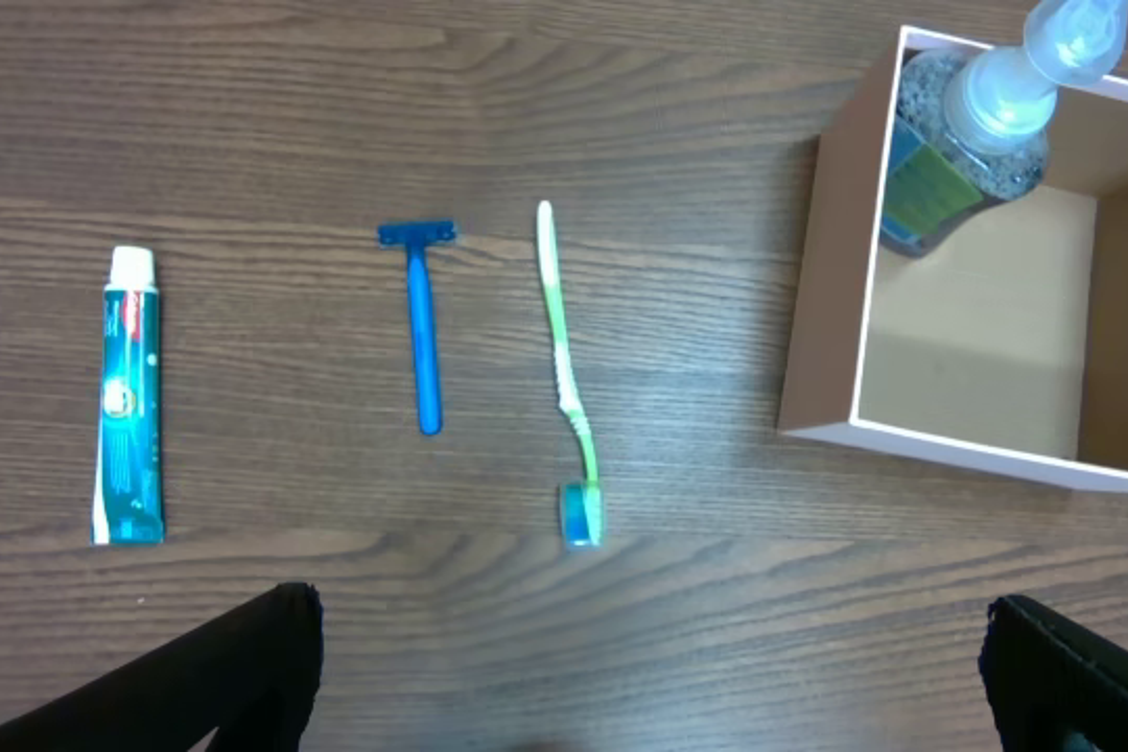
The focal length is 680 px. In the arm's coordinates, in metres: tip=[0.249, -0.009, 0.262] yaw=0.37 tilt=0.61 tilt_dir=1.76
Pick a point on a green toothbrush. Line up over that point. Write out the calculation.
Green toothbrush: at (581, 494)
Spot straight below the gripper: (587, 513)
Error right in the picture ~ -0.004 m
Error up in the picture ~ 0.010 m
Picture right, in the arm's axes = (cos(yaw), sin(yaw)) = (cos(0.37), sin(0.37)) = (0.932, 0.362)
Picture up, in the arm's axes = (-sin(yaw), cos(yaw)) = (-0.362, 0.932)
Move = error right * picture right + error up * picture up = -0.004 * (0.932, 0.362) + 0.010 * (-0.362, 0.932) = (-0.007, 0.008) m
New position = tip + move = (0.249, -0.009) + (-0.007, 0.008) = (0.242, -0.001) m
Length of the move = sqrt((-0.007)**2 + 0.008**2) = 0.011 m
Already lined up (within 0.02 m)? 0.011 < 0.02, so yes
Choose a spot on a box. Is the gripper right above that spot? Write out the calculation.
Box: at (1032, 356)
Spot straight below the gripper: (587, 513)
Error right in the picture ~ 0.266 m
Error up in the picture ~ 0.093 m
Picture right, in the arm's axes = (cos(yaw), sin(yaw)) = (cos(0.37), sin(0.37)) = (0.932, 0.362)
Picture up, in the arm's axes = (-sin(yaw), cos(yaw)) = (-0.362, 0.932)
Move = error right * picture right + error up * picture up = 0.266 * (0.932, 0.362) + 0.093 * (-0.362, 0.932) = (0.214, 0.183) m
New position = tip + move = (0.249, -0.009) + (0.214, 0.183) = (0.463, 0.174) m
Length of the move = sqrt(0.214**2 + 0.183**2) = 0.282 m
Lined up (within 0.02 m)? 0.282 >= 0.02, so no
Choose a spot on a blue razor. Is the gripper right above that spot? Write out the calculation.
Blue razor: at (410, 237)
Spot straight below the gripper: (587, 513)
Error right in the picture ~ -0.099 m
Error up in the picture ~ 0.146 m
Picture right, in the arm's axes = (cos(yaw), sin(yaw)) = (cos(0.37), sin(0.37)) = (0.932, 0.362)
Picture up, in the arm's axes = (-sin(yaw), cos(yaw)) = (-0.362, 0.932)
Move = error right * picture right + error up * picture up = -0.099 * (0.932, 0.362) + 0.146 * (-0.362, 0.932) = (-0.145, 0.100) m
New position = tip + move = (0.249, -0.009) + (-0.145, 0.100) = (0.104, 0.091) m
Length of the move = sqrt((-0.145)**2 + 0.100**2) = 0.176 m
Lined up (within 0.02 m)? 0.176 >= 0.02, so no
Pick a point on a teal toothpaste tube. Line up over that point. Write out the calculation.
Teal toothpaste tube: at (126, 494)
Spot straight below the gripper: (587, 513)
Error right in the picture ~ -0.224 m
Error up in the picture ~ 0.008 m
Picture right, in the arm's axes = (cos(yaw), sin(yaw)) = (cos(0.37), sin(0.37)) = (0.932, 0.362)
Picture up, in the arm's axes = (-sin(yaw), cos(yaw)) = (-0.362, 0.932)
Move = error right * picture right + error up * picture up = -0.224 * (0.932, 0.362) + 0.008 * (-0.362, 0.932) = (-0.212, -0.074) m
New position = tip + move = (0.249, -0.009) + (-0.212, -0.074) = (0.037, -0.083) m
Length of the move = sqrt((-0.212)**2 + (-0.074)**2) = 0.225 m
Already lined up (within 0.02 m)? 0.225 >= 0.02, so no
